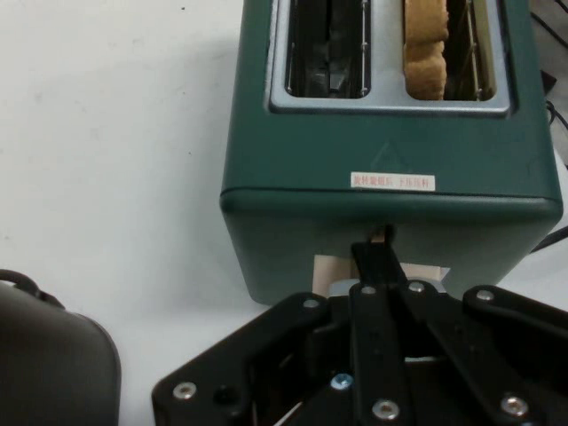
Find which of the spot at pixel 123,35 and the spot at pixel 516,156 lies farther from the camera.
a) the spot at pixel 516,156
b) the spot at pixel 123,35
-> b
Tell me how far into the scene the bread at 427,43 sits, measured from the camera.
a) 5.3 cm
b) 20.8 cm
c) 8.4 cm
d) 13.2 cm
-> b
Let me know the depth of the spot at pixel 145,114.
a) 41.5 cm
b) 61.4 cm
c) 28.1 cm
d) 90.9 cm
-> a
